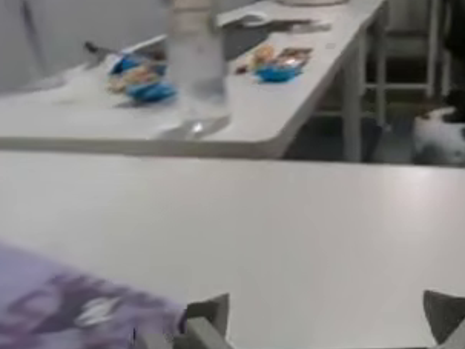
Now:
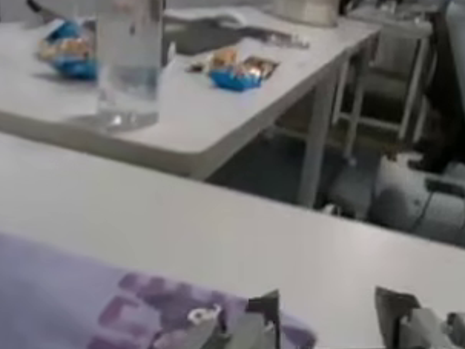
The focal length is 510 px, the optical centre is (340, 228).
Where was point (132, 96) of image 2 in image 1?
[211, 103]
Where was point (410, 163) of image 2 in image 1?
[444, 117]
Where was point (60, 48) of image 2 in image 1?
[127, 78]
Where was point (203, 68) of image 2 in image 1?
[247, 68]
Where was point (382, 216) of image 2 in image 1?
hidden
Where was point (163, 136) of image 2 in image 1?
[239, 131]
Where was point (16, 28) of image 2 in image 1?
[80, 70]
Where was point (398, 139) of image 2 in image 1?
[427, 96]
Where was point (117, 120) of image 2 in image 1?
[198, 127]
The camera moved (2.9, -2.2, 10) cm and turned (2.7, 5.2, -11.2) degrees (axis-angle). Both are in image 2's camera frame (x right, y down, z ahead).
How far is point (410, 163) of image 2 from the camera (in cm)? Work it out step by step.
Same point in image 1: (444, 117)
Lens distortion: small
Corrected for the turn = (444, 117) rotated by (-2.7, -5.2, 11.2) degrees = (413, 161)
Disparity in x = 413 - 410 = 3 px, too small to triangulate
Estimated depth ≈ 234.9 cm
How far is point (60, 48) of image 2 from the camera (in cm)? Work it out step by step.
Same point in image 1: (127, 78)
Lens distortion: small
Corrected for the turn = (127, 78) rotated by (-2.7, -5.2, 11.2) degrees = (107, 54)
Disparity in x = 107 - 60 = 47 px
Pixels from centre = 107 - 340 = -233 px
Depth = (focal length × move right - pixels from centre × move ahead) / disparity = (510 × 2.9 - (-233) × 10) / 47 = (1479 - (-2330)) / 47 = 3809 / 47 = 81.0 cm
